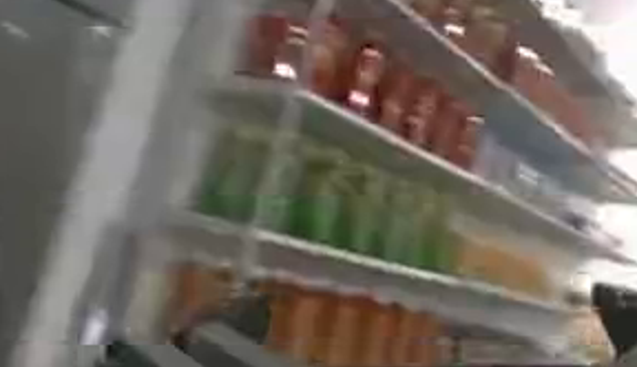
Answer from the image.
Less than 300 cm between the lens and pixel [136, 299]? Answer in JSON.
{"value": true}
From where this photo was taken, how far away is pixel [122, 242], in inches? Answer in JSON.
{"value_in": 67.5}
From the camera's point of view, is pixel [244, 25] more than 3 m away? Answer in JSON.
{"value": false}
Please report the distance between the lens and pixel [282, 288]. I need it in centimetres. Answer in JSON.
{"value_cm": 177.1}
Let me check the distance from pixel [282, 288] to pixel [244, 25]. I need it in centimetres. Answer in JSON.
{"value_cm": 63.7}
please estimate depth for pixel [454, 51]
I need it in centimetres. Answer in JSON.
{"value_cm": 196.8}
